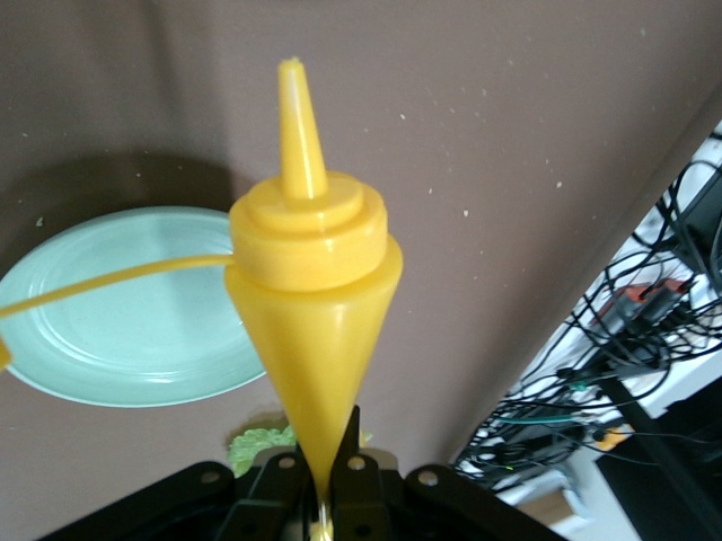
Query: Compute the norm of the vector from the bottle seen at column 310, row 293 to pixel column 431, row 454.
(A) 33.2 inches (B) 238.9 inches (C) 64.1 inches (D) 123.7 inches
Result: (A) 33.2 inches
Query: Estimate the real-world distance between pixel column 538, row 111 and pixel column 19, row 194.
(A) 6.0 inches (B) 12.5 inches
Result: (B) 12.5 inches
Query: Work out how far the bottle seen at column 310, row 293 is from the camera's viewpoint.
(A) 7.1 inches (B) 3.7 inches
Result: (B) 3.7 inches
